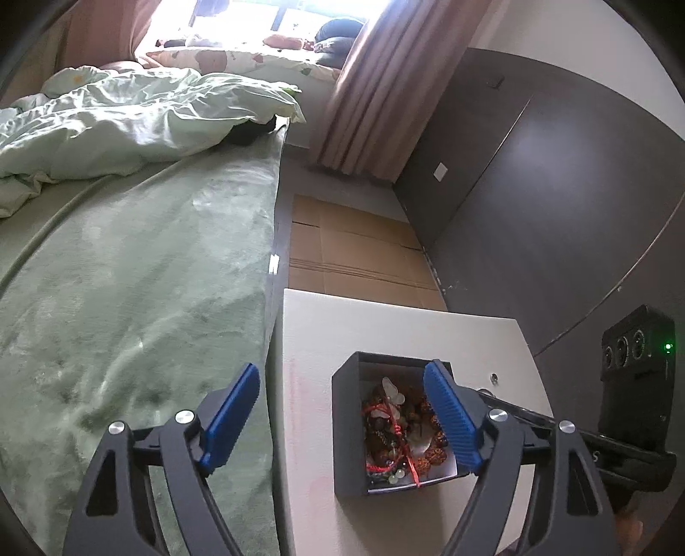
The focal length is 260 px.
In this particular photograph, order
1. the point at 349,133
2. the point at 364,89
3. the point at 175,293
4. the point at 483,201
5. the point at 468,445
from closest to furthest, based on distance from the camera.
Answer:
1. the point at 468,445
2. the point at 175,293
3. the point at 483,201
4. the point at 364,89
5. the point at 349,133

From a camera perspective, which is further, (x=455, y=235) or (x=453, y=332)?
(x=455, y=235)

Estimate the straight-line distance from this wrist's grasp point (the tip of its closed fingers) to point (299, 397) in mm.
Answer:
120

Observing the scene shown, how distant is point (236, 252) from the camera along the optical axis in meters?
0.315

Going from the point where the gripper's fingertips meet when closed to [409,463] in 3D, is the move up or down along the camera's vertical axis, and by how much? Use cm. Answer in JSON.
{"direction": "down", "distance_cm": 10.4}

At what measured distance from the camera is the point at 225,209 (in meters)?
0.358

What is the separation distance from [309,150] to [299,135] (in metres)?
0.133

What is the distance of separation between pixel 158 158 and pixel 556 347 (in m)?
1.111

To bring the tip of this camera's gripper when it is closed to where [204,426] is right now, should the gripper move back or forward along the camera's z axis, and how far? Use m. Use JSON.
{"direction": "back", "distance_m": 0.059}

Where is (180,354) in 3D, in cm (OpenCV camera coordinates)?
(-14.9, 5.7, 20.5)

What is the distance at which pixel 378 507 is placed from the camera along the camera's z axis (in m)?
0.179

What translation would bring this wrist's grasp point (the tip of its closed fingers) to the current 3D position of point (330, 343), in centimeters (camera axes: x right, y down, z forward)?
(-1.3, 1.9, 14.7)

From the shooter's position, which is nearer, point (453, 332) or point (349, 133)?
point (453, 332)

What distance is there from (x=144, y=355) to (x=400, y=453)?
243mm

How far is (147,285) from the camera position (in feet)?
0.761

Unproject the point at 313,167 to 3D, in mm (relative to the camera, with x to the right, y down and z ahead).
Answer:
(-186, -802, 1544)

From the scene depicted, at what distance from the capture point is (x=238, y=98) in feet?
1.503

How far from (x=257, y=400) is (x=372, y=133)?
5.055ft

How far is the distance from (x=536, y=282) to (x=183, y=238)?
951 millimetres

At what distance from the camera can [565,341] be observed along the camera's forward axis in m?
0.571

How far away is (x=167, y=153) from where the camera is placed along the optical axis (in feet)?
1.168

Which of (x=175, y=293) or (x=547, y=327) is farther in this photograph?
(x=547, y=327)

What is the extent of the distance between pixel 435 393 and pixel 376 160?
1.684 metres

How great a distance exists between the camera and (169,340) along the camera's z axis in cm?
20.8

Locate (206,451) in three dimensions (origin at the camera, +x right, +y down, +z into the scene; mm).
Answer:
(-42, 49, 63)

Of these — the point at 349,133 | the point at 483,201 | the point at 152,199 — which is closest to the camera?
the point at 152,199

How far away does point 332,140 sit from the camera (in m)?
1.344
